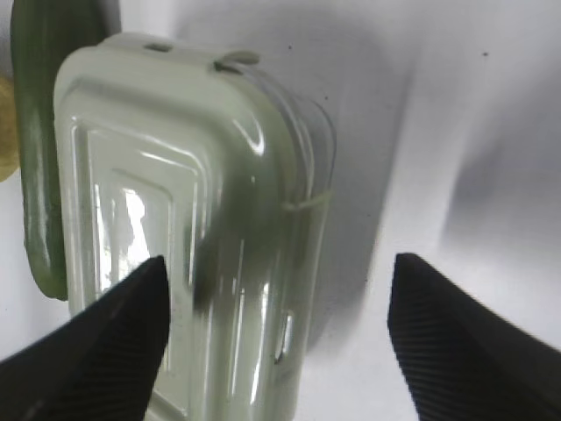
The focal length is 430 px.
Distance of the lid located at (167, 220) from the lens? about 0.129 m
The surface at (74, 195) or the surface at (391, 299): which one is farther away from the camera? the surface at (74, 195)
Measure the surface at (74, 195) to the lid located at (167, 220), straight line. about 0.046 m
